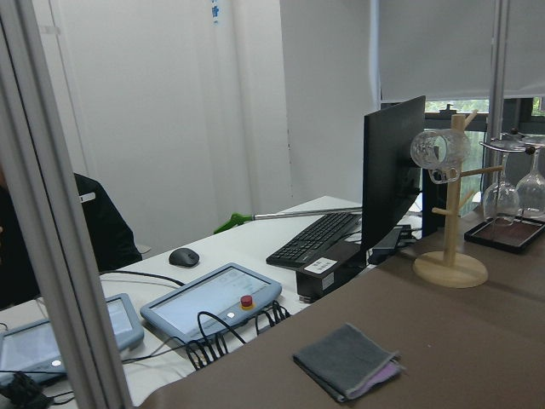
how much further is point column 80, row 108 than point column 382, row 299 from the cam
1.35 m

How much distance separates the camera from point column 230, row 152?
2.60 m

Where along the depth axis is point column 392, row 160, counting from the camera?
0.95 m

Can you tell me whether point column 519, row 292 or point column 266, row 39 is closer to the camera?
point column 519, row 292

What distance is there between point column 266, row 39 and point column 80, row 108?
1.08 m

